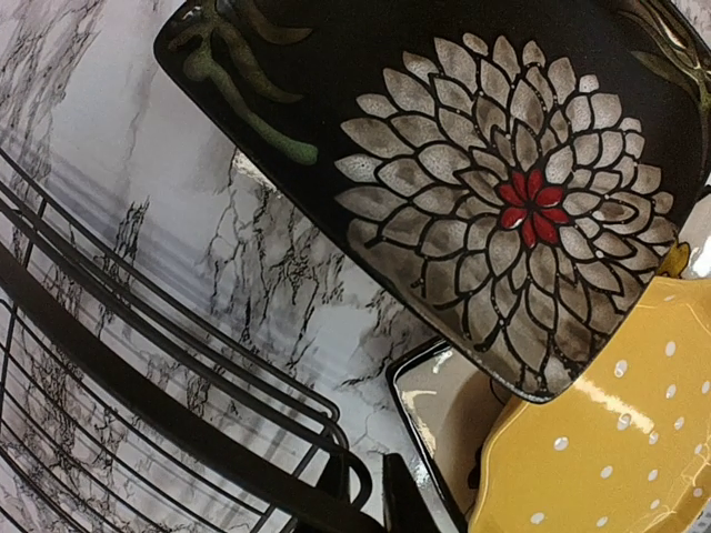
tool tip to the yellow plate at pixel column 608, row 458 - 14.7 cm.
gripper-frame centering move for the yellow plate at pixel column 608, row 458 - 12.8 cm right, 6.3 cm down.
